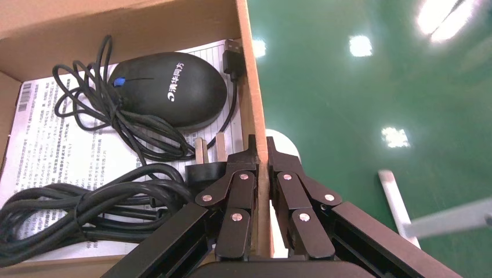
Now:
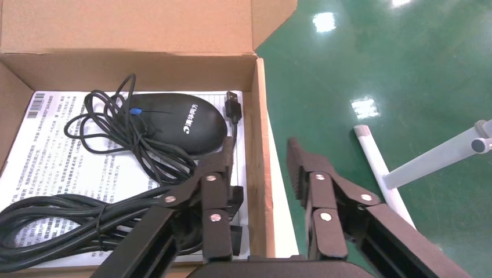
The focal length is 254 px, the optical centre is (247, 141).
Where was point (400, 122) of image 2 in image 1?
[426, 171]
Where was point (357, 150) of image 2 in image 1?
[380, 195]
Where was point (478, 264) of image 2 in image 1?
out of view
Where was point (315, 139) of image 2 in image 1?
[341, 181]
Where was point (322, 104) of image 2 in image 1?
[350, 147]
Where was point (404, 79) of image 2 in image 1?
[434, 128]
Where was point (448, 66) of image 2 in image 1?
[482, 119]
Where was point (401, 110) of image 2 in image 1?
[429, 160]
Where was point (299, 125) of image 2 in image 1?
[327, 166]
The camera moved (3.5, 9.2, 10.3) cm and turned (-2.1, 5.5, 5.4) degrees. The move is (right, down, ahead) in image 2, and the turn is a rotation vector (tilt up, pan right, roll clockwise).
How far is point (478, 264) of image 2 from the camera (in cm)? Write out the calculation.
Match in image 1: out of view, so can't triangulate
Depth ≈ 75.2 cm
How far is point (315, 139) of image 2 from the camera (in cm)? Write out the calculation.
Match in image 1: (341, 181)
Lens distortion: small
Without the rotation = (341, 181) rotated by (2.1, -5.5, -5.4) degrees = (317, 163)
Shift in y = 163 - 139 = 24 px
Pixels from centre = 163 - 141 = 22 px
Depth = (focal length * move down - pixels from centre * move ahead) / shift = (254 * 9.2 - 22 * 10.3) / 24 = (2336.8 - 226.6) / 24 = 2110.2 / 24 = 87.9 cm
